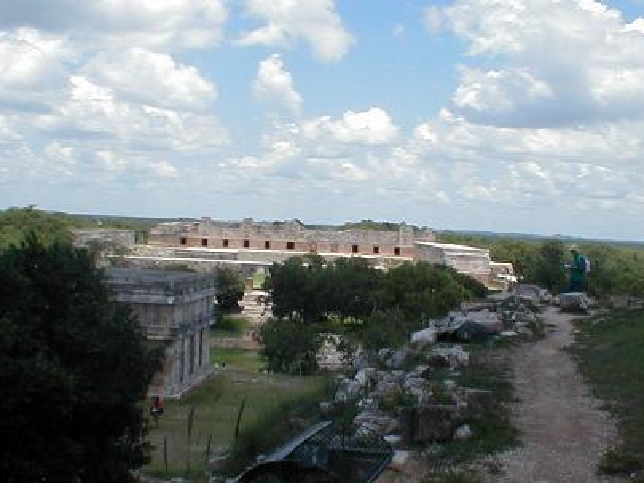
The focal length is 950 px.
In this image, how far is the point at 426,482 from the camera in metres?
7.16

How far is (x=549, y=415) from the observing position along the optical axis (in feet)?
31.3

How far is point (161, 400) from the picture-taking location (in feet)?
76.4

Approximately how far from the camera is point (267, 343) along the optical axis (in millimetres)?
32533

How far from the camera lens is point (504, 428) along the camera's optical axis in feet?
28.8

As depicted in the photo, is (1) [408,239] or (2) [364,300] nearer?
(2) [364,300]

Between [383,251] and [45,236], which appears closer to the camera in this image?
[45,236]

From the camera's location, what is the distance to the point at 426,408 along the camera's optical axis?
8720mm

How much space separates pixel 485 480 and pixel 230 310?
45.7m

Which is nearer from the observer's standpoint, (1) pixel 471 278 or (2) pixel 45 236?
(1) pixel 471 278

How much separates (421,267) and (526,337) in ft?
86.4

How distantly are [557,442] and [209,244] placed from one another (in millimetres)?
59842

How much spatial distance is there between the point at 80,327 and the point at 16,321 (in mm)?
798

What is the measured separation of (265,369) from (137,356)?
21306 millimetres

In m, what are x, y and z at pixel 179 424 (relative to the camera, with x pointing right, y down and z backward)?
(-3.00, 3.85, -20.02)

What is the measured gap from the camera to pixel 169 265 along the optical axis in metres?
52.6

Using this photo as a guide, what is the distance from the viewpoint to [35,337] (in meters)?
10.7

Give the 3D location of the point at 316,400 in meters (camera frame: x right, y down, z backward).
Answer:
(-0.07, 1.93, -11.50)

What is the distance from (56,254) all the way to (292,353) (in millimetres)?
19613

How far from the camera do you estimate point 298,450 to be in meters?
7.74

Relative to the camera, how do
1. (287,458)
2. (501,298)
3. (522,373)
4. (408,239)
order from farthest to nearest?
(408,239) > (501,298) > (522,373) > (287,458)

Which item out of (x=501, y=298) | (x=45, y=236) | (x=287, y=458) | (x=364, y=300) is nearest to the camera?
(x=287, y=458)

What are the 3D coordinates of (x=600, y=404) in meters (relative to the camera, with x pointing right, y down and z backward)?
(2.97, 1.73, -10.02)
